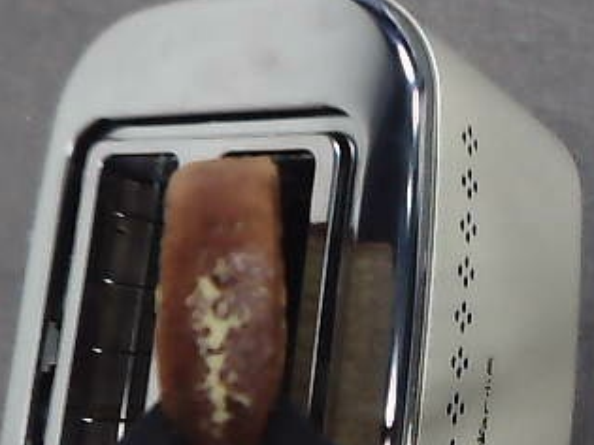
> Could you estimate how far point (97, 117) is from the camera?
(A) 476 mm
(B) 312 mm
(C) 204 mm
(B)
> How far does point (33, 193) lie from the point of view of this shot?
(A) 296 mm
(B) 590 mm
(B)
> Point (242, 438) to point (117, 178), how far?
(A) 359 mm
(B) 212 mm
(B)
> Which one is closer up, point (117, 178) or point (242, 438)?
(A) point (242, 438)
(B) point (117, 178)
(A)
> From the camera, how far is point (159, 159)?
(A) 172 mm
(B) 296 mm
(B)
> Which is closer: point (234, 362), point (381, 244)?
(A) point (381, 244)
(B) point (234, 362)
(B)
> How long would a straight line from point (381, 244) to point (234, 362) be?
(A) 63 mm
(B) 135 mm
(B)
